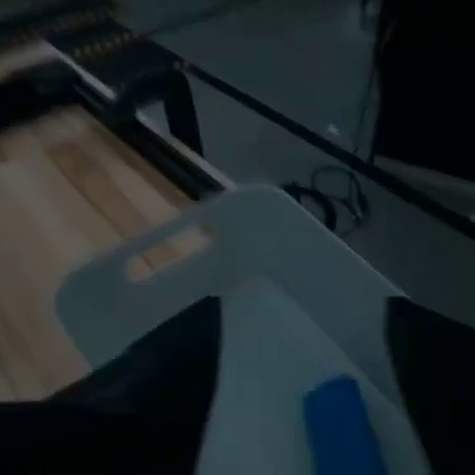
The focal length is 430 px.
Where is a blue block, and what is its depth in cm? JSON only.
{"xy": [339, 421], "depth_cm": 21.5}
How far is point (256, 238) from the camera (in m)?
0.274
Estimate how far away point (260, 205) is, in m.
0.256
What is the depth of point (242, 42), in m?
2.492
